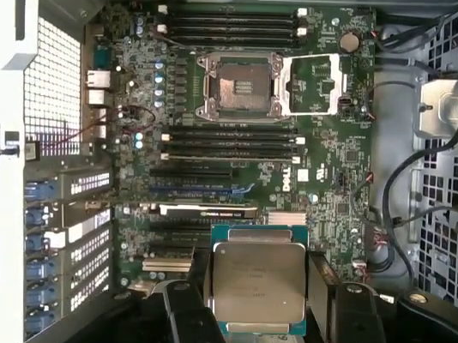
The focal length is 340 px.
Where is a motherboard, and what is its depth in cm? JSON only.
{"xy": [238, 121], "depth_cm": 37.4}
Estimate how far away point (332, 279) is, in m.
0.13
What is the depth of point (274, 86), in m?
0.37
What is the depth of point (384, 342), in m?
0.08
